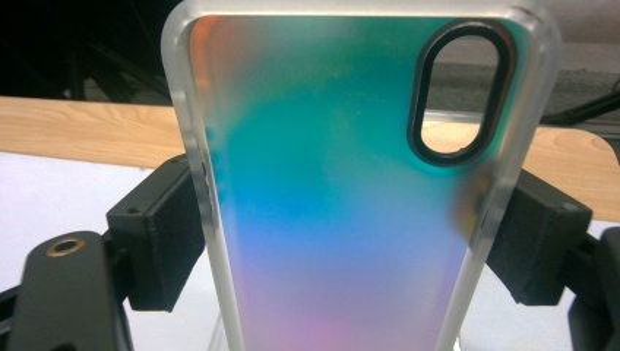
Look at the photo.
**Compared with the spot at pixel (x=91, y=145), is the spot at pixel (x=490, y=290) closer to the camera? Yes or no?**
Yes

**How far away from the viewer does the spot at pixel (x=471, y=66) sit? No need to be exact. Use a full sentence.**
The range from the camera to the spot at pixel (x=471, y=66) is 1242 mm.

**With the spot at pixel (x=101, y=119) as zero, what's the depth of the spot at pixel (x=63, y=32)? No need to be exact. Use a full sentence.**
With the spot at pixel (x=101, y=119) set to zero depth, the spot at pixel (x=63, y=32) sits at 871 mm.

**Would you say the spot at pixel (x=571, y=185) or the spot at pixel (x=170, y=155) is farther from the camera? Use a full sentence.**
Of the spot at pixel (x=571, y=185) and the spot at pixel (x=170, y=155), the one with the larger depth is the spot at pixel (x=170, y=155).

**The spot at pixel (x=571, y=185) and the spot at pixel (x=170, y=155): distance? No need to be exact. Use a full sentence.**
A string stretched from the spot at pixel (x=571, y=185) to the spot at pixel (x=170, y=155) would measure 365 mm.

